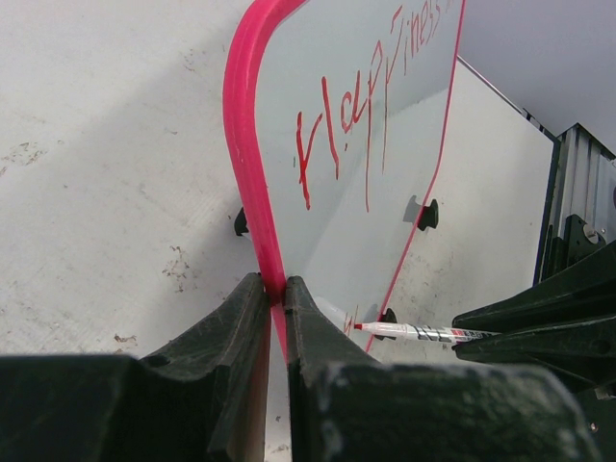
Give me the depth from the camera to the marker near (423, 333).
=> 27.1 centimetres
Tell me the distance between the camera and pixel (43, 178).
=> 29.7 centimetres
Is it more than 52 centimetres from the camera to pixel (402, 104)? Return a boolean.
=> False
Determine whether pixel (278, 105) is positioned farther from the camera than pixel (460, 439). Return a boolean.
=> True
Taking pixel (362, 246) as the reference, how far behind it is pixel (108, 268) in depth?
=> 6.3 centimetres
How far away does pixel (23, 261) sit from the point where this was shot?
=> 27.0 centimetres
